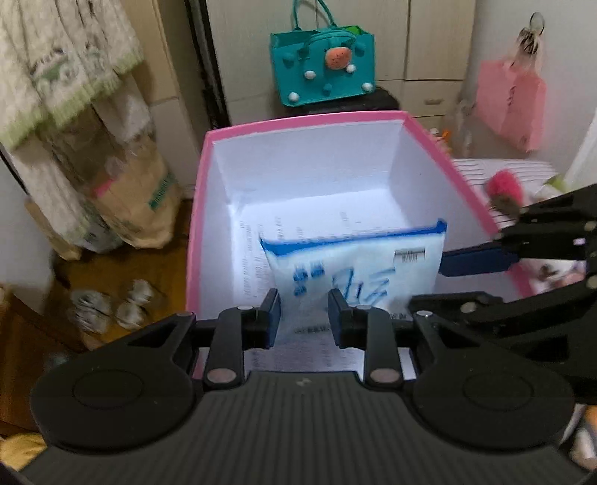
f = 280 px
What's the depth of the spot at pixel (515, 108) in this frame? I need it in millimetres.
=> I'd say 667 millimetres.
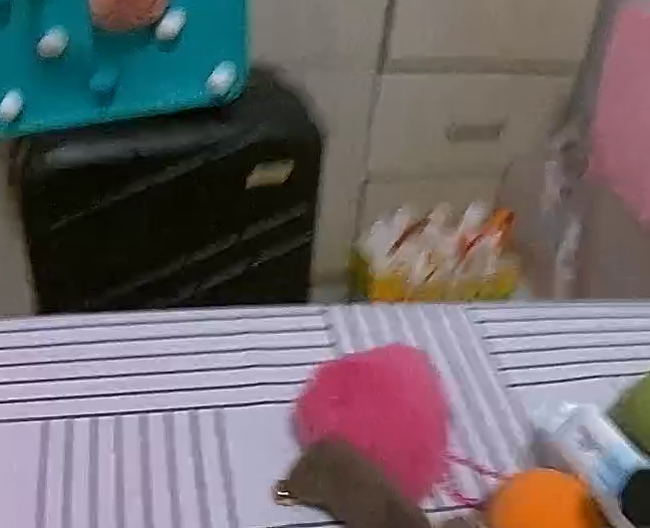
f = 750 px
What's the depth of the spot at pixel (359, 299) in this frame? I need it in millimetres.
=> I'd say 1172 millimetres.
